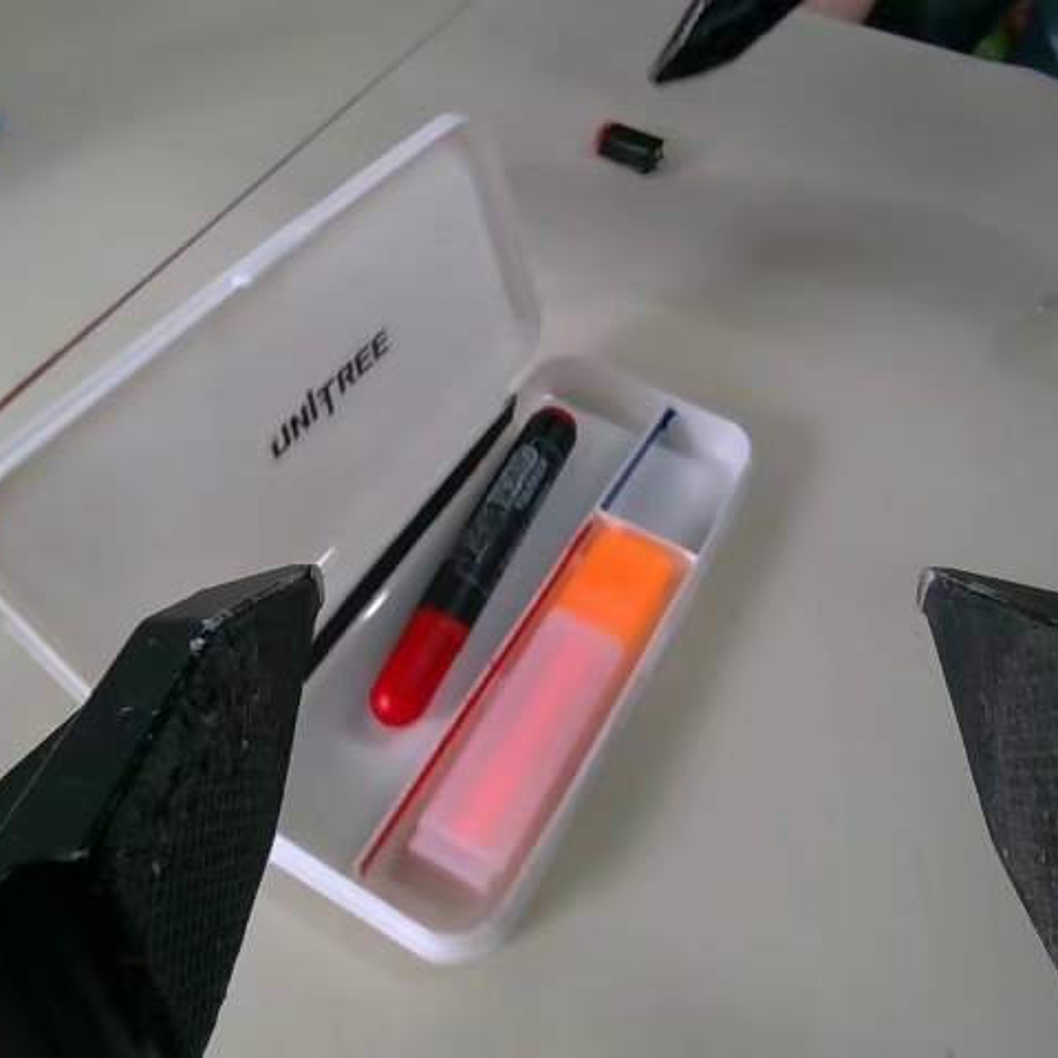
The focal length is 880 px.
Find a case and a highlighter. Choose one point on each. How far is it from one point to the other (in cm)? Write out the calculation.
Case: pixel (322, 413), depth ≈ 24.1 cm
Highlighter: pixel (543, 717), depth ≈ 24.0 cm
Difference across the image ≈ 10.4 cm
Depth difference = 24.1 - 24.0 = 0.1 cm
Straight-line distance = √(difference across the image² + depth difference²) = √(10.4² + 0.1²) = 10.4 cm
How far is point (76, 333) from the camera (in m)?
0.327
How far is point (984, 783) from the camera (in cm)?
8.9
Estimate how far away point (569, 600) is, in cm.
25.9
